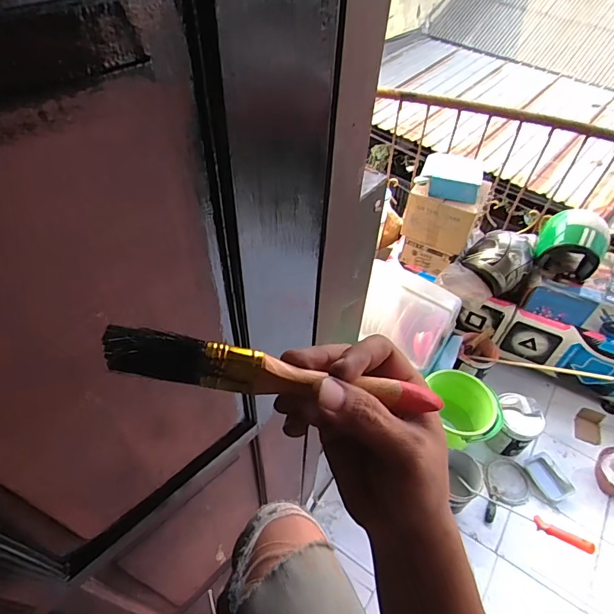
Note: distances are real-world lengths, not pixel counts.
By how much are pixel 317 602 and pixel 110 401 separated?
0.973 ft

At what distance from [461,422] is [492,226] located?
1050mm

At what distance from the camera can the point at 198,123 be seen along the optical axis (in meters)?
0.283

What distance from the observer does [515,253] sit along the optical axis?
164.0 cm

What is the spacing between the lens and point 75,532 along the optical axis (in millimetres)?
437

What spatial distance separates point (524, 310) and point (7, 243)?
6.192 feet

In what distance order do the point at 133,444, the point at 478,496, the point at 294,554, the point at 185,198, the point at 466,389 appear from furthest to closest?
the point at 466,389 → the point at 478,496 → the point at 294,554 → the point at 133,444 → the point at 185,198

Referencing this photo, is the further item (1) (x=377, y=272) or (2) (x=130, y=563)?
(1) (x=377, y=272)

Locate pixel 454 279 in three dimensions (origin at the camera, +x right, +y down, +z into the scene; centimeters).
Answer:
(60.1, -11.1, 171.8)

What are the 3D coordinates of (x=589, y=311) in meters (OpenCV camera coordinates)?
(1.114, 0.020, 1.669)

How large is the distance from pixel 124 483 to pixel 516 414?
1.529 metres

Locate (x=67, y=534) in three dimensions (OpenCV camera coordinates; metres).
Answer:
(-0.245, 0.234, 0.433)

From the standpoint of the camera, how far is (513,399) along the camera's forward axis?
161.3 cm

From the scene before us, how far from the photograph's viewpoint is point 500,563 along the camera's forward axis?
4.743 feet

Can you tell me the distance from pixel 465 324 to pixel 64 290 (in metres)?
1.807

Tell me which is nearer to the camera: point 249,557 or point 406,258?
point 249,557

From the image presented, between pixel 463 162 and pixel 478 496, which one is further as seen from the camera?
pixel 463 162

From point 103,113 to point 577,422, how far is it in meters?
2.063

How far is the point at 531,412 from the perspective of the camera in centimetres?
159.8

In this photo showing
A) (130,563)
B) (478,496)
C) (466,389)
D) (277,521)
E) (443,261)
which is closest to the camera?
(277,521)

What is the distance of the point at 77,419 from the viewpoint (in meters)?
0.346

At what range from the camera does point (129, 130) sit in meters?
0.247

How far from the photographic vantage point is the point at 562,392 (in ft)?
5.877
